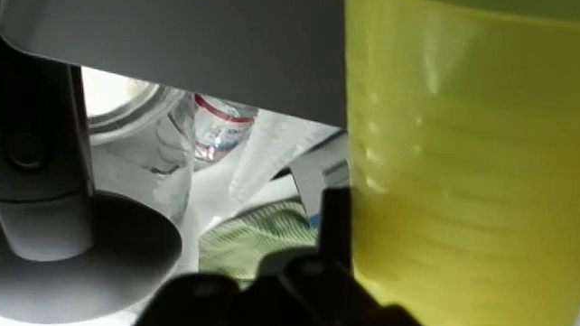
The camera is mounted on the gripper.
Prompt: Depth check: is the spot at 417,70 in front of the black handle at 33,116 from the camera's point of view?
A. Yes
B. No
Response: A.

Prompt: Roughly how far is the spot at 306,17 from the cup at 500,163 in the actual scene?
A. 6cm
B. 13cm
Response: B.

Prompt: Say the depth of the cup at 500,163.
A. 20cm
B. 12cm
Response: B.

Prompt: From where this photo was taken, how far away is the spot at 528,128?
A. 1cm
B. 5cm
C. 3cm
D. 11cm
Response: D.

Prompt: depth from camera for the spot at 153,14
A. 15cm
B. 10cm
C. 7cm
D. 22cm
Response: D.

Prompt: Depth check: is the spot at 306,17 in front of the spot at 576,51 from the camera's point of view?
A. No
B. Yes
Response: A.

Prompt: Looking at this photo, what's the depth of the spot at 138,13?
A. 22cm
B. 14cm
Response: A.

